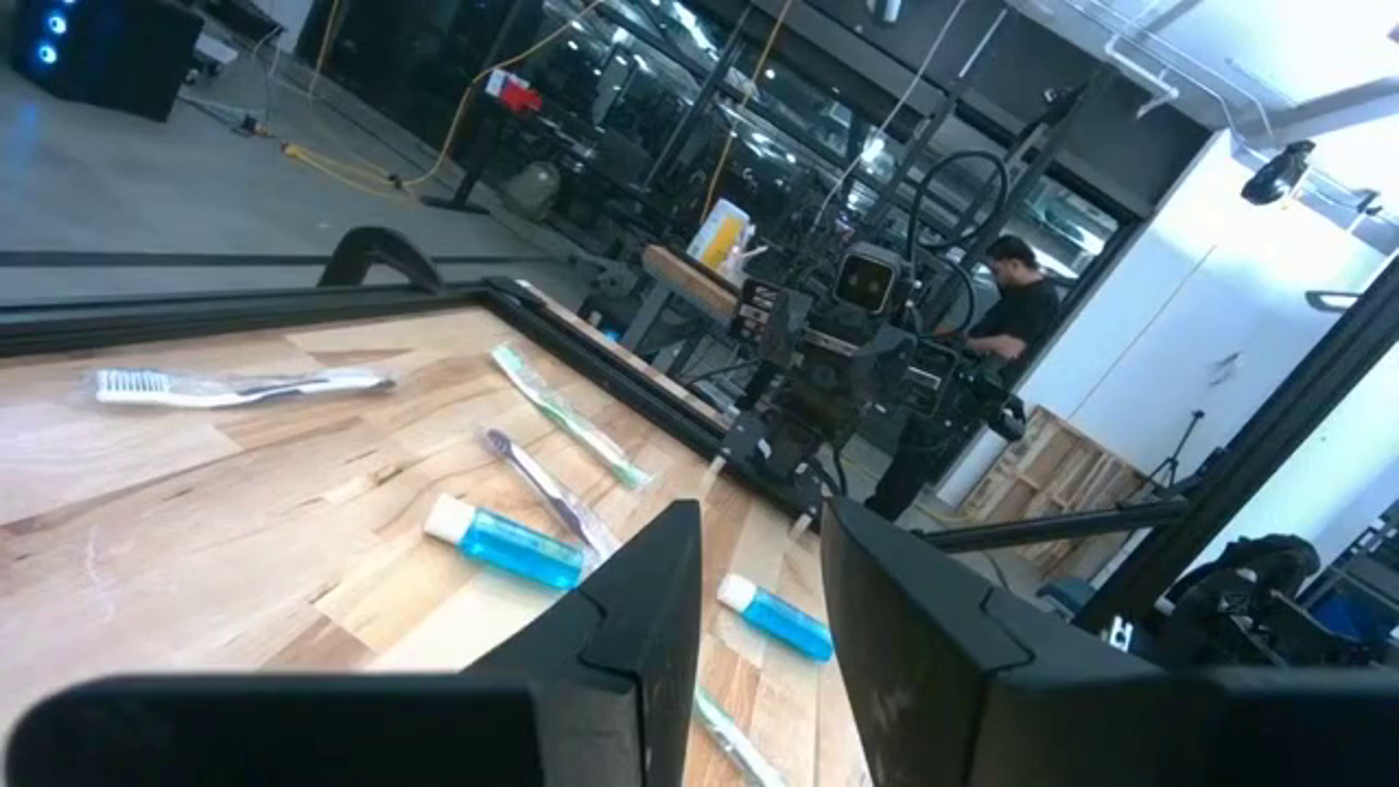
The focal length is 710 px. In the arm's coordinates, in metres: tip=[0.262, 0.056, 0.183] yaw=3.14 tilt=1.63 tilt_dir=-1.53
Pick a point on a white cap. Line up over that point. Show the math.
White cap: at (449, 521)
Where the gripper would land: below the image
Gap right in the image ≈ -0.062 m
Gap up in the image ≈ 0.258 m
Image right, in the arm's axes = (cos(yaw), sin(yaw)) = (cos(3.14), sin(3.14)) = (-1.000, 0.002)
Image up, in the arm's axes = (-sin(yaw), cos(yaw)) = (-0.002, -1.000)
Move = gap right * image right + gap up * image up = -0.062 * (-1.000, 0.002) + 0.258 * (-0.002, -1.000) = (0.061, -0.258) m
Goal = tip + move = (0.262, 0.056) + (0.061, -0.258) = (0.323, -0.202) m
Length of the move = sqrt(0.061^2 + (-0.258)^2) = 0.265 m
Lined up to begin with (within 0.02 m)? 0.265 >= 0.02, so no
